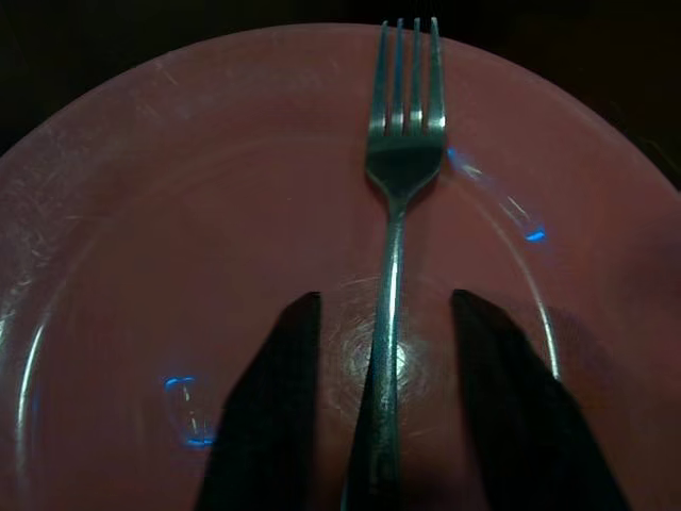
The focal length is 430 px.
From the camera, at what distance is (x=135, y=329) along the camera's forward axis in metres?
0.112

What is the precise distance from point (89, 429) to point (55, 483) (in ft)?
0.041

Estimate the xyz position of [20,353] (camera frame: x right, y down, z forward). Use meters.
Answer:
(-0.081, 0.026, 0.108)

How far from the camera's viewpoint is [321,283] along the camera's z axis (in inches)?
4.52

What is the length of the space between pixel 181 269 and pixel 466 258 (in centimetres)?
7.7

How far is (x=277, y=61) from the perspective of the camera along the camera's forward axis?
12.9cm

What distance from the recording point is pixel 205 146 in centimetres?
12.9

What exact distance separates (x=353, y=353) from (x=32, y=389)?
0.261 feet

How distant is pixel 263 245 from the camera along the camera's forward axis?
12.0 cm

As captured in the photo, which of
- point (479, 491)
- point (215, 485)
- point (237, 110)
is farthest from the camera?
point (237, 110)

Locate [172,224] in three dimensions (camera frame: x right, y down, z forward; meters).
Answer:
(-0.048, -0.008, 0.123)

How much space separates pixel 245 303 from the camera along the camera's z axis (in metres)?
0.114

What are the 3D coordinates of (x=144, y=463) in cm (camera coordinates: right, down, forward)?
(-4.6, 5.0, 10.0)

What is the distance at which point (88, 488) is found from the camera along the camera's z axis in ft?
0.324

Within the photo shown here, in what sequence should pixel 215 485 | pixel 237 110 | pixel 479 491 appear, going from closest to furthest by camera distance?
1. pixel 215 485
2. pixel 479 491
3. pixel 237 110

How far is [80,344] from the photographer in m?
0.110

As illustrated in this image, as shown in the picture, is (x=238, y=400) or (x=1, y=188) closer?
(x=238, y=400)

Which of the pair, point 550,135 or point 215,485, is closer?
point 215,485

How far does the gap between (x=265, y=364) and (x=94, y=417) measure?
5.5 centimetres

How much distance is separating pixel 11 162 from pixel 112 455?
8.2 cm

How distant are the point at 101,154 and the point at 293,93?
5.8cm

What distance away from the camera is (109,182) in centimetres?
12.3
